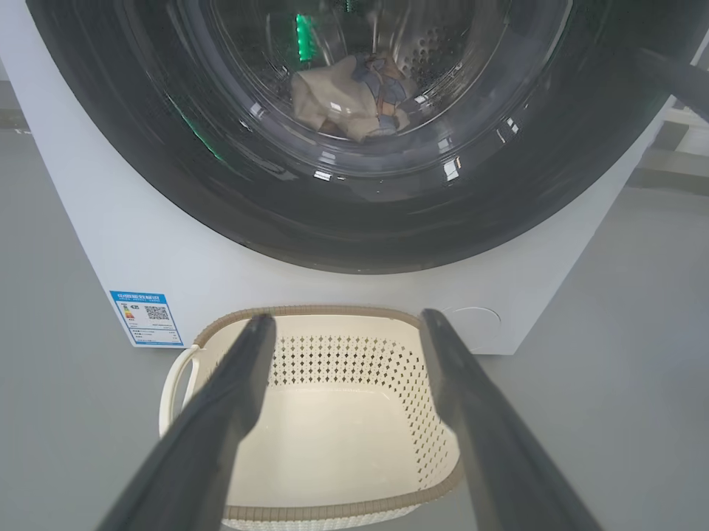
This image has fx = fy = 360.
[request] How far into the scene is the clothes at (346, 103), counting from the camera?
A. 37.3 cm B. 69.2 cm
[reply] A.
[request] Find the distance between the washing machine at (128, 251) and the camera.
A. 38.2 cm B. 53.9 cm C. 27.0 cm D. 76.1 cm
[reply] A.
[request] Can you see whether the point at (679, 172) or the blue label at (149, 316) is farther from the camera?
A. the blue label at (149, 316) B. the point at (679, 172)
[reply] B.
